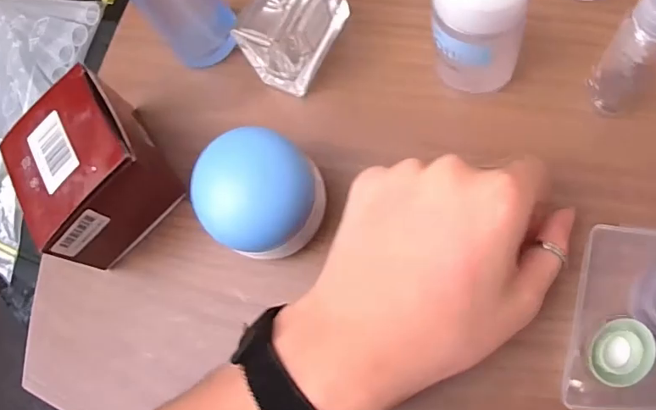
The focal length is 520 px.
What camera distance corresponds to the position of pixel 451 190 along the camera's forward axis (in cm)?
18.9

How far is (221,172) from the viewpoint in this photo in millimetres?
250

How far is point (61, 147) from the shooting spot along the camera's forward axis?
253 mm

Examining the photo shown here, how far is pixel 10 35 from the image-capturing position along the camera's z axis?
37.0 centimetres

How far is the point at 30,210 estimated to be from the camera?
0.253m

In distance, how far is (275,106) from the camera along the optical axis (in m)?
0.315

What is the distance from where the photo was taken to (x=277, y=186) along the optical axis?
24.8 cm
